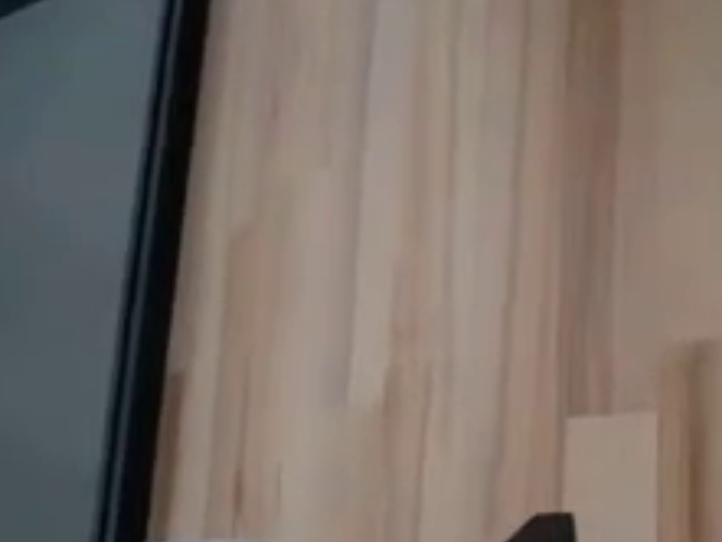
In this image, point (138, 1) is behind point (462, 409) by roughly 186 centimeters.
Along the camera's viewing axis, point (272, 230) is 58 centimeters out.
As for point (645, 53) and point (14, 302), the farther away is point (14, 302).
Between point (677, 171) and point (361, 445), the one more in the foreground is point (677, 171).
